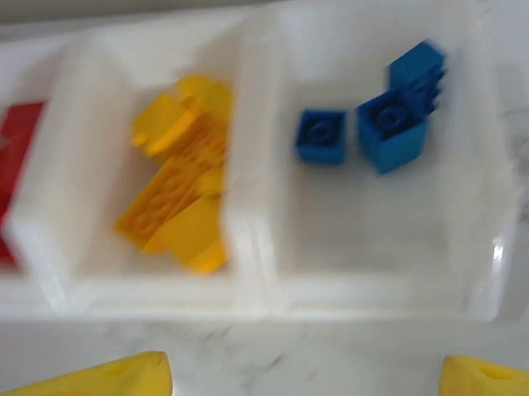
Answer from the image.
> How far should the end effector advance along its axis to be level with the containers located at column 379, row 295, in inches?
3.5 in
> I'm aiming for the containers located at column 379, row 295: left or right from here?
right
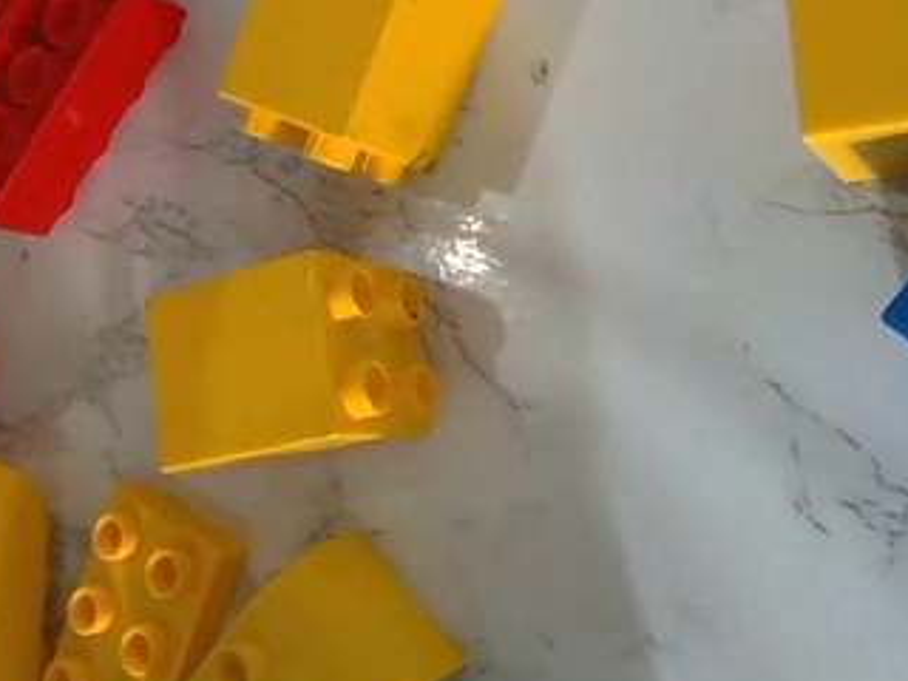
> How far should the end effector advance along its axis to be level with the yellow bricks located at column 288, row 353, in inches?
3.5 in
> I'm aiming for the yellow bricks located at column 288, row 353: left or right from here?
left
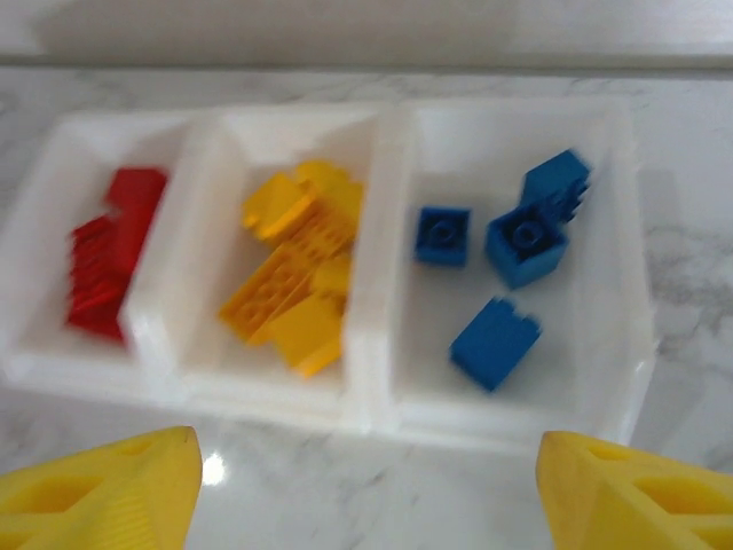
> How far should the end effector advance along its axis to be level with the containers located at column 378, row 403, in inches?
4.2 in
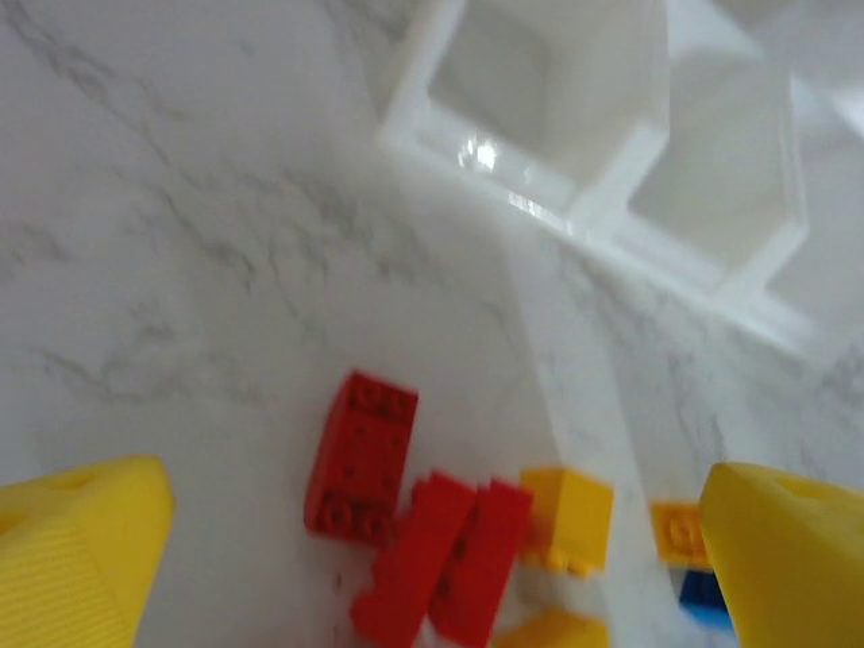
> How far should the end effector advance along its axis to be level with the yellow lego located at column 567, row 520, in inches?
3.6 in
